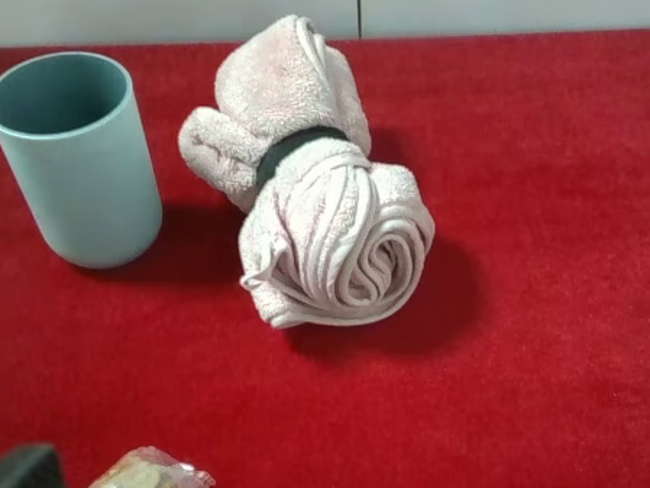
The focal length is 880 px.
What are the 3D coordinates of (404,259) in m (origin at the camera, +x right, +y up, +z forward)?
(0.041, -0.008, 0.447)

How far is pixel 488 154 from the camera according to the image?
57.2 centimetres

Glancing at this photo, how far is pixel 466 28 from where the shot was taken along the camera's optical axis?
0.686 meters

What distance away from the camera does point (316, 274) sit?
17.01 inches

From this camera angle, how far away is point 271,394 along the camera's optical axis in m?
0.451

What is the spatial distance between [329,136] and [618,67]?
26.2 centimetres

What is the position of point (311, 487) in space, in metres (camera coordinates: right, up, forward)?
(-0.006, -0.115, 0.414)

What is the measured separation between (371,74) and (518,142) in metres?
0.123

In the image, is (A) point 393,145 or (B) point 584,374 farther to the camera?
(A) point 393,145

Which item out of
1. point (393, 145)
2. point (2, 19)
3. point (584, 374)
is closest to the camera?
point (584, 374)

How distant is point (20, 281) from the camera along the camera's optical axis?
20.16 inches

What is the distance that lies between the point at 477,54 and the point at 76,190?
32.2 centimetres

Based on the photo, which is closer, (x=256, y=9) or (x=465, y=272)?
(x=465, y=272)

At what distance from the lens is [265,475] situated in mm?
420

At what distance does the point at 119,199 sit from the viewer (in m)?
0.478

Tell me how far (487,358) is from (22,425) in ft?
0.776

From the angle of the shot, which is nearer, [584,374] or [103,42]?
[584,374]

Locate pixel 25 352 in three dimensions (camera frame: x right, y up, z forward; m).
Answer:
(-0.157, -0.057, 0.477)

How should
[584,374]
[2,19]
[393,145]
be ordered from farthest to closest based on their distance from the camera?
1. [2,19]
2. [393,145]
3. [584,374]

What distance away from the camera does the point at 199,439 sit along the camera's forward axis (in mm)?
435

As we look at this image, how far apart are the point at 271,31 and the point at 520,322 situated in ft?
0.710

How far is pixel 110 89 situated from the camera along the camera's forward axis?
18.97 inches

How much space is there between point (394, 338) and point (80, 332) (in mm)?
169
